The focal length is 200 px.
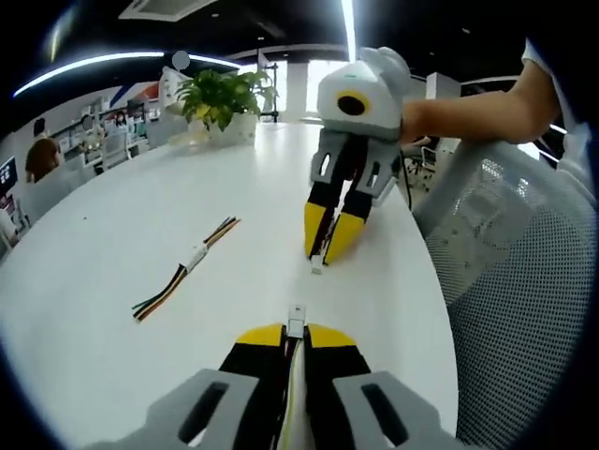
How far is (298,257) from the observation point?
0.185 metres

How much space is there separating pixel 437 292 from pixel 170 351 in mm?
227

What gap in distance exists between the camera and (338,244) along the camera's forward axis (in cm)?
16.9

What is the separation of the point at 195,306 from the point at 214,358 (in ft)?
0.156

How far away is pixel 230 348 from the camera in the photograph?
10.8 cm

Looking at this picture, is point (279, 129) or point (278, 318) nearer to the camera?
point (278, 318)

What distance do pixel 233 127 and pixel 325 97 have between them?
0.588 meters

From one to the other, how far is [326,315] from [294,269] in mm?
53

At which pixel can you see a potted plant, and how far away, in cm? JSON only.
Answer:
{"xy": [221, 95], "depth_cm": 52.1}

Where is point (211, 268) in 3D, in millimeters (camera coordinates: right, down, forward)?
(-78, 32, 166)

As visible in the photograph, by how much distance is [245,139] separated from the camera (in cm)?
64.9

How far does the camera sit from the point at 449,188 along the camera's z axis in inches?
8.64

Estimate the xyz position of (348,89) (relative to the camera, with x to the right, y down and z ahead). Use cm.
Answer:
(4.0, -11.3, 12.2)

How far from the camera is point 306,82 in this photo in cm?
417.0

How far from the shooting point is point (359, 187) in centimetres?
16.7

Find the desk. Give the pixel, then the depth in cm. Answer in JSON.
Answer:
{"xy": [140, 225], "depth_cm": 21.9}

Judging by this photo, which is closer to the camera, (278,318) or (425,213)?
(278,318)

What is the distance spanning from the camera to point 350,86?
0.391 ft

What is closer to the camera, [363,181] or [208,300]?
[208,300]
